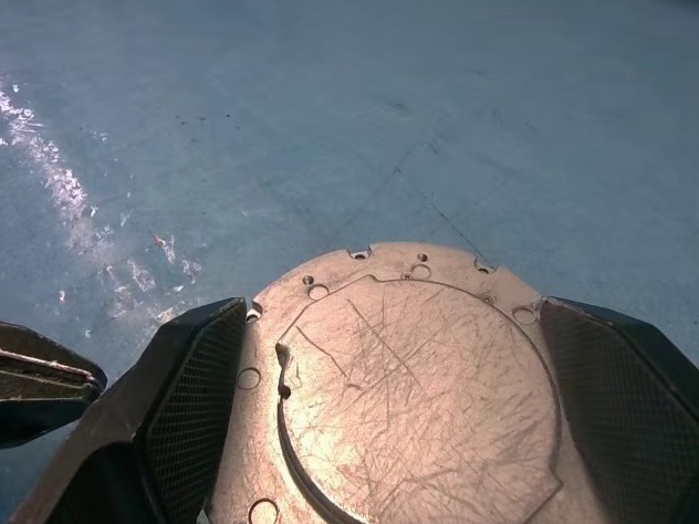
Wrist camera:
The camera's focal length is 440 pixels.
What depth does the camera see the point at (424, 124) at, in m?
About 0.236 m from the camera.
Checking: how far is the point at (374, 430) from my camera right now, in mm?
Maybe 82 mm.
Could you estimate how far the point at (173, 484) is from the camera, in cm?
6.5 cm.
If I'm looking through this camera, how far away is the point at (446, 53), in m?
About 0.289 m.
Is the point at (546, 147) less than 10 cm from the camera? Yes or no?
No
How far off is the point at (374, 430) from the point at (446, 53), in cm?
About 27.4 cm.
